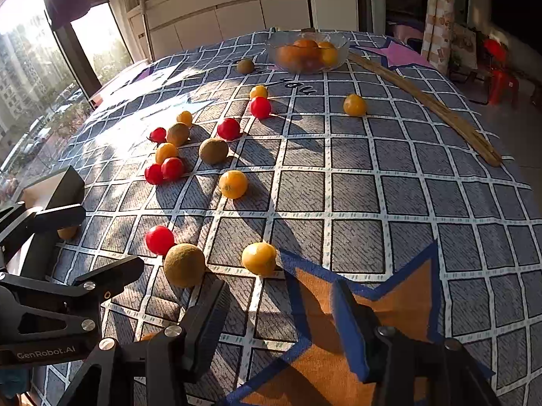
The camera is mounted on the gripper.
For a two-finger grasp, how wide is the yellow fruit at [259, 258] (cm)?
2.0 centimeters
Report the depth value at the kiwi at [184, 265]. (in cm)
12.7 centimeters
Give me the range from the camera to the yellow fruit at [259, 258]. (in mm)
130 millimeters
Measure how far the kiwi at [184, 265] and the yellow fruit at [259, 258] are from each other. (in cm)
4.4 centimeters
